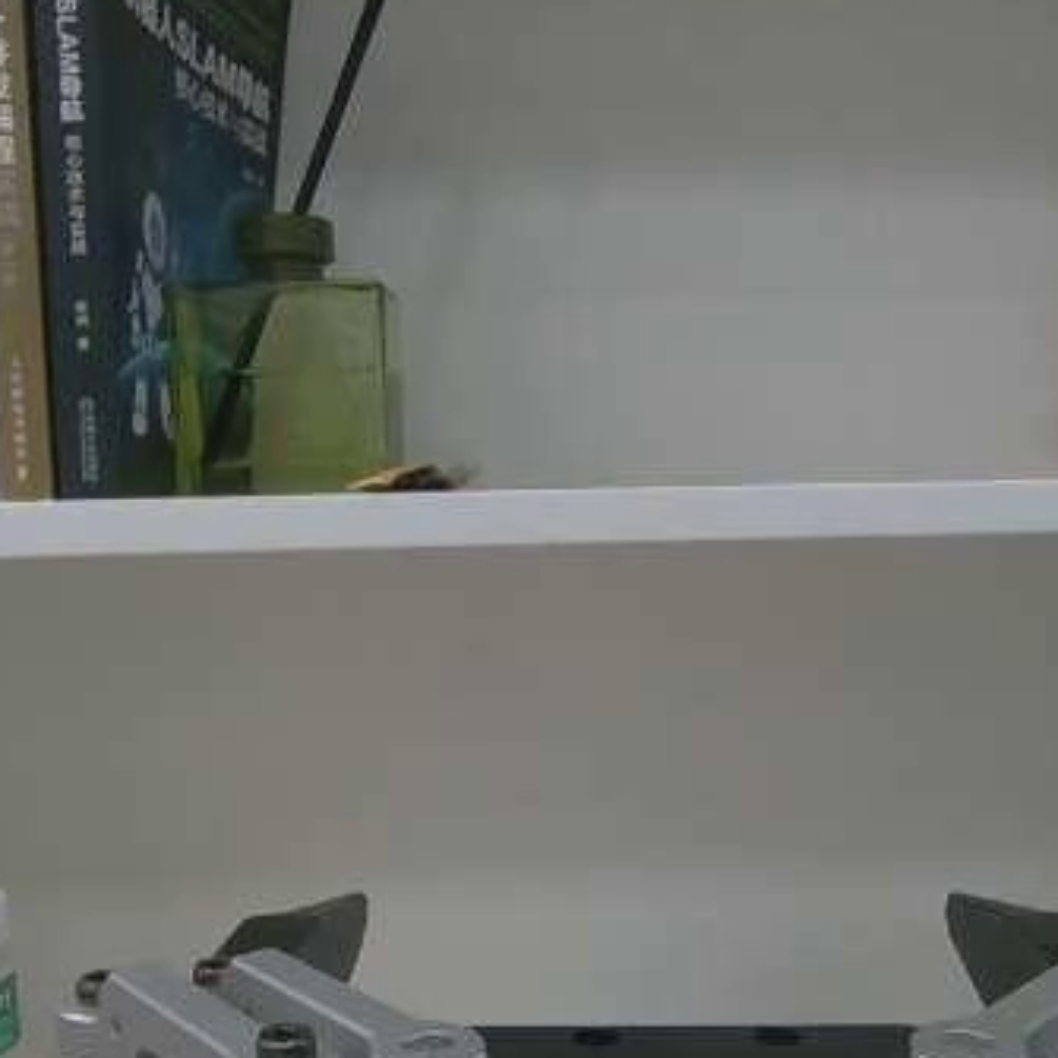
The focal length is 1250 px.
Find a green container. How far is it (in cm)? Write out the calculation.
Location: (285, 355)
Opposite edges: (173, 357), (394, 350)
Size in pixels = √((394 − 173)² + (357 − 350)²) = 221 px
Physical size ≈ 9.1 cm
Distance = focal length × physical size ÷ size in pixels = 1250 × 9.1 ÷ 221 = 51.5 cm
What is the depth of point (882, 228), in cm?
65.2
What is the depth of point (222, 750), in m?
0.658
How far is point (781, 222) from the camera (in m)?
0.648
